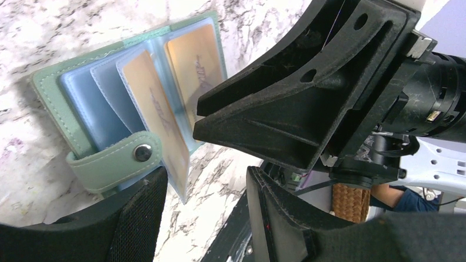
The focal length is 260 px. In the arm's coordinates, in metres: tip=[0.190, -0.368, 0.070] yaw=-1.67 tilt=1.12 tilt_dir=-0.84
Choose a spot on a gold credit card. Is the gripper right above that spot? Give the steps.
Gold credit card: at (139, 70)
Spot straight below the gripper: (174, 165)
Gap right in the picture ≈ -0.023 m
Gap up in the picture ≈ 0.057 m
Picture right, in the arm's axes = (cos(yaw), sin(yaw)) = (cos(-1.67), sin(-1.67)) = (-0.099, -0.995)
Picture up, in the arm's axes = (-sin(yaw), cos(yaw)) = (0.995, -0.099)
Move = gap right × picture right + gap up × picture up = -0.023 × (-0.099, -0.995) + 0.057 × (0.995, -0.099) = (0.059, 0.017) m
Goal = tip + move = (0.190, -0.368) + (0.059, 0.017) = (0.249, -0.351) m
Distance to move = √(0.059² + 0.017²) = 0.061 m
Lined up (within 0.02 m)? 0.061 ≥ 0.02, so no
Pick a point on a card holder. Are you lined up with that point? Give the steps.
Card holder: at (94, 98)
Spot straight below the gripper: (174, 165)
Gap right in the picture ≈ -0.043 m
Gap up in the picture ≈ 0.042 m
Picture right, in the arm's axes = (cos(yaw), sin(yaw)) = (cos(-1.67), sin(-1.67)) = (-0.099, -0.995)
Picture up, in the arm's axes = (-sin(yaw), cos(yaw)) = (0.995, -0.099)
Move = gap right × picture right + gap up × picture up = -0.043 × (-0.099, -0.995) + 0.042 × (0.995, -0.099) = (0.046, 0.039) m
Goal = tip + move = (0.190, -0.368) + (0.046, 0.039) = (0.236, -0.329) m
Distance to move = √(0.046² + 0.039²) = 0.060 m
Lined up (within 0.02 m)? 0.060 ≥ 0.02, so no
